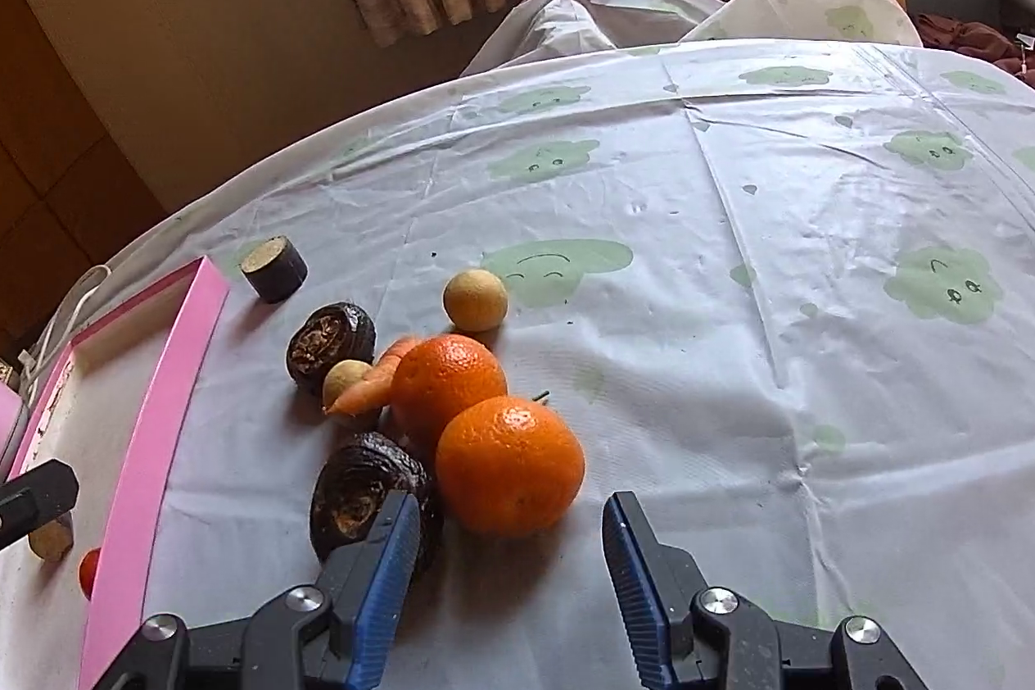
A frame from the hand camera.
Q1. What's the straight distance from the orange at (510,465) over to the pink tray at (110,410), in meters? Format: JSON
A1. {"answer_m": 0.315}

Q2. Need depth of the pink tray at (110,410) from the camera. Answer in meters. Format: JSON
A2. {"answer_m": 0.271}

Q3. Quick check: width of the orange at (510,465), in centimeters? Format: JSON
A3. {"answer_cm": 4.0}

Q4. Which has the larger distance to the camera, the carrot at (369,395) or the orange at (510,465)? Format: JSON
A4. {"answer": "carrot"}

